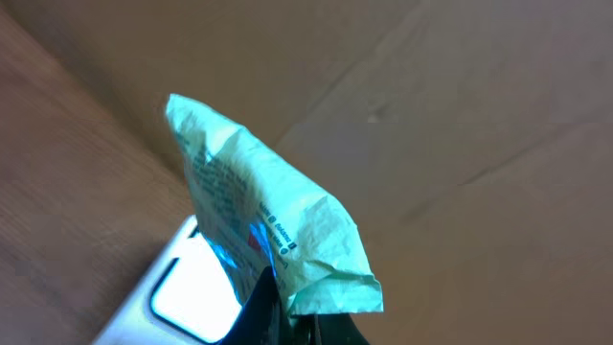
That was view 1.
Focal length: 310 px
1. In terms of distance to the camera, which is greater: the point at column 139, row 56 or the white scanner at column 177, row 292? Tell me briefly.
The point at column 139, row 56 lies farther out.
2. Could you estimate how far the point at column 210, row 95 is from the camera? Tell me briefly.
Roughly 0.323 m from the viewpoint.
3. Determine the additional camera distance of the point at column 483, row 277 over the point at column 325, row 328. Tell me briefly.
Roughly 0.238 m.
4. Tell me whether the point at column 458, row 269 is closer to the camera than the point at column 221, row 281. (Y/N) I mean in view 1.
N
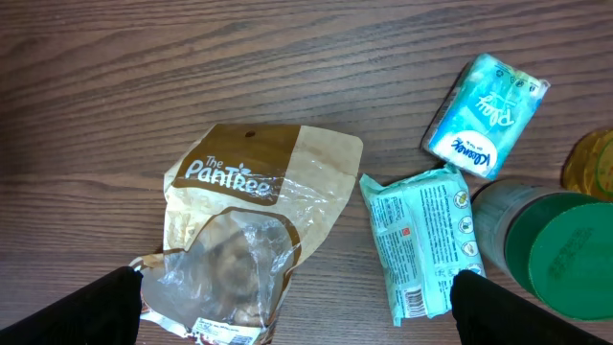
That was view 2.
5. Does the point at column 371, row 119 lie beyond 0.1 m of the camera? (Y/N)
Y
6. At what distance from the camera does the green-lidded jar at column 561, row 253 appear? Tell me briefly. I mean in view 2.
About 0.163 m.
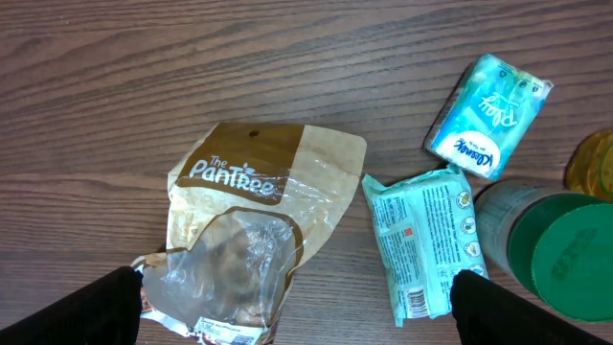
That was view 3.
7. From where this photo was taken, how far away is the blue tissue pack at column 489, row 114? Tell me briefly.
Close to 0.210 m.
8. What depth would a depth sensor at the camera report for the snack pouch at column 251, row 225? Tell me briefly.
Approximately 0.217 m.
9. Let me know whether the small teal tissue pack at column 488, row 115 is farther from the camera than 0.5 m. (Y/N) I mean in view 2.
N
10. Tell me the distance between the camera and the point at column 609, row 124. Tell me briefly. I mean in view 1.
0.216 m.
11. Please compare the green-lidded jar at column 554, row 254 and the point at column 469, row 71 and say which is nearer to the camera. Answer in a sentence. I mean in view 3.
The green-lidded jar at column 554, row 254 is nearer the lens.
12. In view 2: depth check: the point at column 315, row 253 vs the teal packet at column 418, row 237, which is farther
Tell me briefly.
The point at column 315, row 253 is deeper.
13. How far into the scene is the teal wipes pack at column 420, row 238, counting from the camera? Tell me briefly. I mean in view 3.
It's about 0.227 m away.
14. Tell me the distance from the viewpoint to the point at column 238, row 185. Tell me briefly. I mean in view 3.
Close to 0.199 m.
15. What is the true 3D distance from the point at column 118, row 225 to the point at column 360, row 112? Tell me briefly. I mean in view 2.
Close to 0.235 m.
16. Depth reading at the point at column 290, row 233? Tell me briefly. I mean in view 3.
It's about 0.220 m away.
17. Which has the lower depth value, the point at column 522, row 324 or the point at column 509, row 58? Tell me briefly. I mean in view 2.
The point at column 522, row 324 is closest.
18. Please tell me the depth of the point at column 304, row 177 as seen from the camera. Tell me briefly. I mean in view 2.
Its depth is about 0.201 m.
